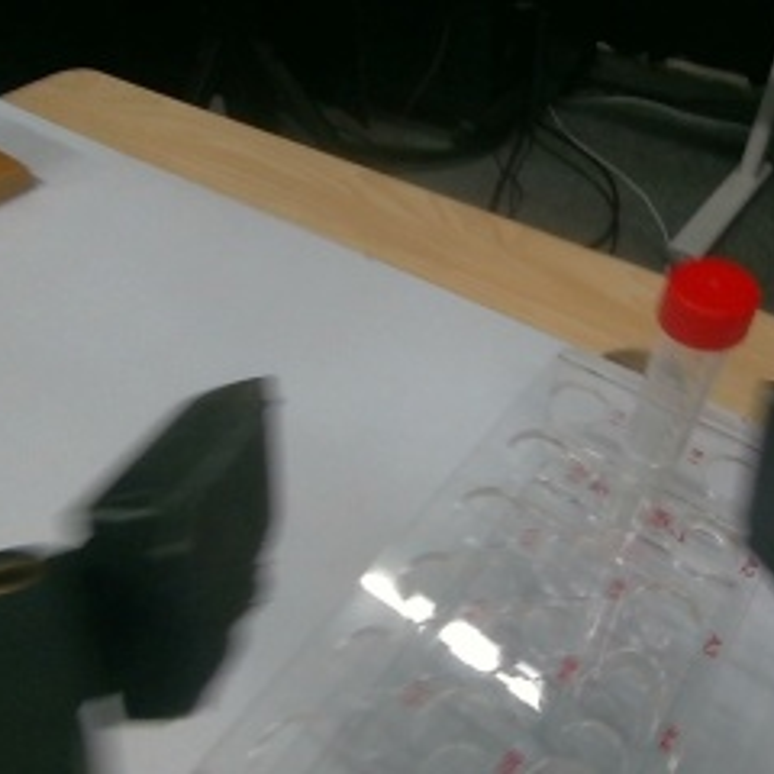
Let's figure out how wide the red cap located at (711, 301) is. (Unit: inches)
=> about 0.8 in
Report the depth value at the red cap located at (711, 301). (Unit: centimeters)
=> about 15.3 cm
